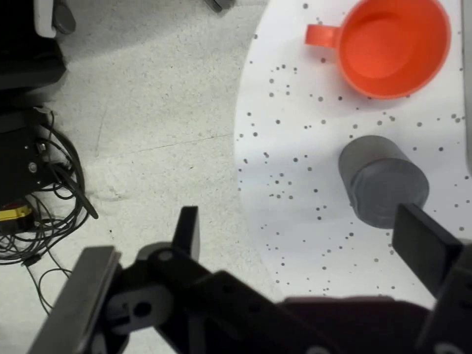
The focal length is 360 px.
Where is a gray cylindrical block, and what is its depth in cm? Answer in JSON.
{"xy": [382, 185], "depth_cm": 20.4}
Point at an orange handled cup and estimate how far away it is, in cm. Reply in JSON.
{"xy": [380, 51], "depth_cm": 23.2}
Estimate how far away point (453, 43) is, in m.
0.23
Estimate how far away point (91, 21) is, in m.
0.84
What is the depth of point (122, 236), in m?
1.00
